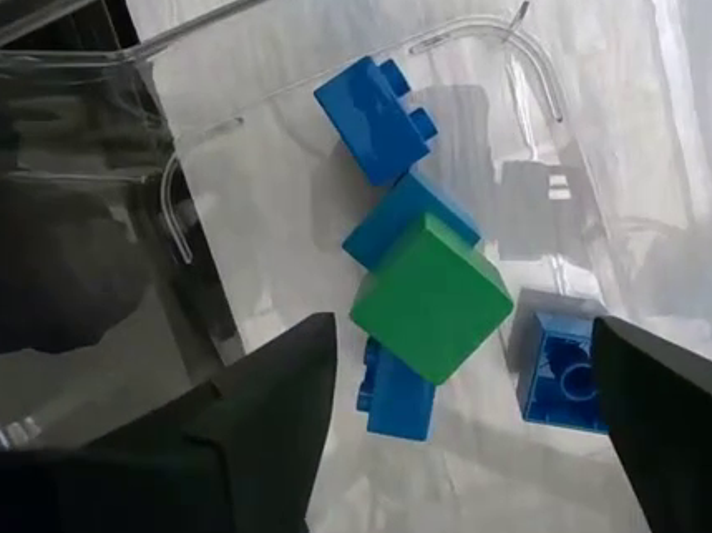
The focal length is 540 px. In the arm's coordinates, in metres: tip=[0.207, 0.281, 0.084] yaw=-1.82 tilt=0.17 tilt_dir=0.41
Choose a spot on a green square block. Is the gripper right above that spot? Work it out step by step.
Green square block: pixel (432, 304)
Spot straight below the gripper: (475, 285)
Gap right in the picture ~ -0.012 m
Gap up in the picture ~ -0.005 m
Picture right, in the arm's axes = (cos(yaw), sin(yaw)) = (cos(-1.82), sin(-1.82)) = (-0.247, -0.969)
Picture up, in the arm's axes = (-sin(yaw), cos(yaw)) = (0.969, -0.247)
Move = gap right * picture right + gap up * picture up = -0.012 * (-0.247, -0.969) + (-0.005) * (0.969, -0.247) = (-0.002, 0.013) m
Target = tip + move = (0.207, 0.281) + (-0.002, 0.013) = (0.205, 0.294) m
Length of the move = sqrt((-0.002)**2 + 0.013**2) = 0.013 m
Lined up (within 0.02 m)? 0.013 < 0.02, so yes
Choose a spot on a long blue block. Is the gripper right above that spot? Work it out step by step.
Long blue block: pixel (395, 394)
Spot straight below the gripper: (475, 285)
Gap right in the picture ~ -0.026 m
Gap up in the picture ~ -0.044 m
Picture right, in the arm's axes = (cos(yaw), sin(yaw)) = (cos(-1.82), sin(-1.82)) = (-0.247, -0.969)
Picture up, in the arm's axes = (-sin(yaw), cos(yaw)) = (0.969, -0.247)
Move = gap right * picture right + gap up * picture up = -0.026 * (-0.247, -0.969) + (-0.044) * (0.969, -0.247) = (-0.036, 0.036) m
Target = tip + move = (0.207, 0.281) + (-0.036, 0.036) = (0.171, 0.317) m
Length of the move = sqrt((-0.036)**2 + 0.036**2) = 0.051 m
Lined up (within 0.02 m)? 0.051 >= 0.02, so no
